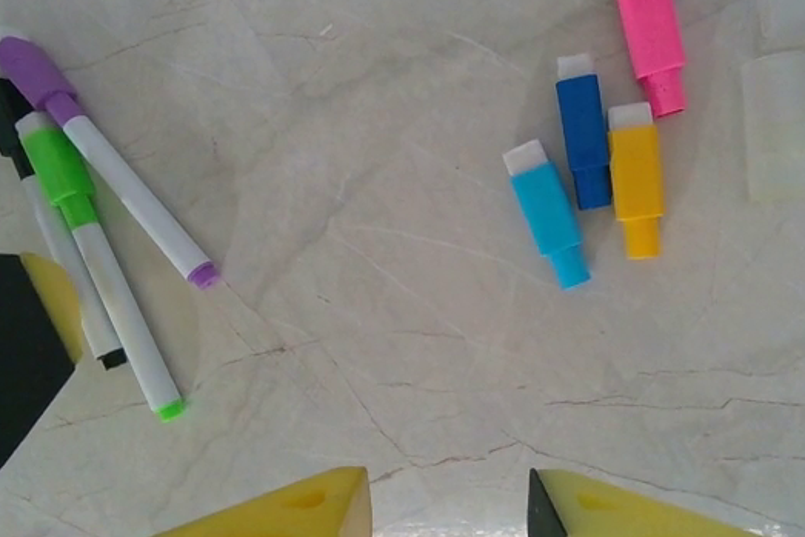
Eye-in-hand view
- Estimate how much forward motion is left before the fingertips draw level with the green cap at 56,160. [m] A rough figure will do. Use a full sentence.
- The forward distance from the fingertips along the tool axis to the green cap at 56,160 is 0.13 metres.
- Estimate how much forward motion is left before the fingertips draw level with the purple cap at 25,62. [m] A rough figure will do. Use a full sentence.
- The forward distance from the fingertips along the tool axis to the purple cap at 25,62 is 0.14 metres.
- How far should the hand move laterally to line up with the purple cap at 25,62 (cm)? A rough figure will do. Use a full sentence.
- Lining my fingers up with the purple cap at 25,62 takes a sideways move of 14 centimetres to the left.
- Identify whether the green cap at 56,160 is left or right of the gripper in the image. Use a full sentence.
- Relative to my fingers, the green cap at 56,160 is on my left.
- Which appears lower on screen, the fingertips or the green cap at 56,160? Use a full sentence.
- In the frame, the fingertips appear lower than the green cap at 56,160.
